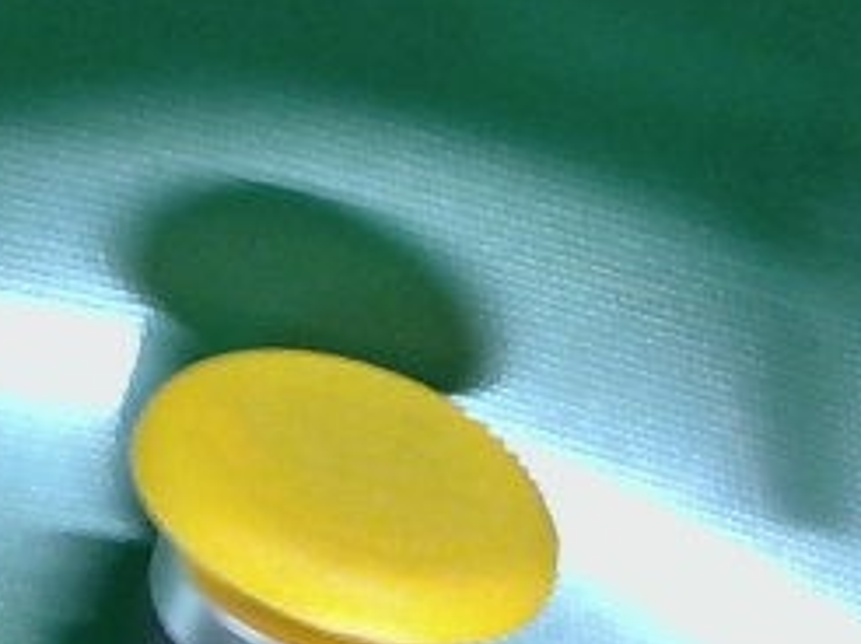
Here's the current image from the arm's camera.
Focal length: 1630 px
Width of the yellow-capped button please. The yellow-capped button: about 1.5 inches.
